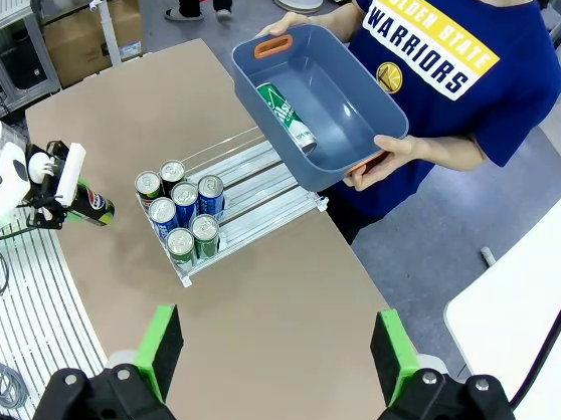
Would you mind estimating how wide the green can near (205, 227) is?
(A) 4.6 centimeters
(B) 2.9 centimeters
A
